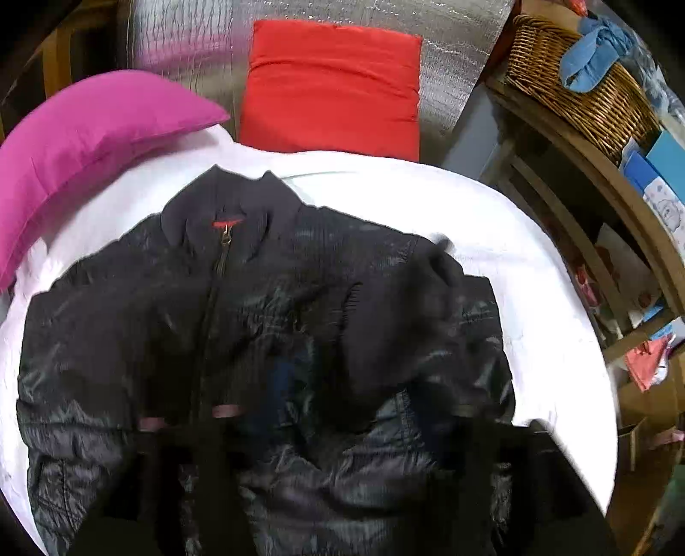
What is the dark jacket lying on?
The dark jacket is lying on a white sheet.
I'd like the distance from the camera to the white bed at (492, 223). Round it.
Approximately 16 in
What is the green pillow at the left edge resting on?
The pillow there is pink, not green; it rests on the white sheet.
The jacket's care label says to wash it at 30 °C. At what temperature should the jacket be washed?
30 °C
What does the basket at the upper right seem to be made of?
Woven wicker
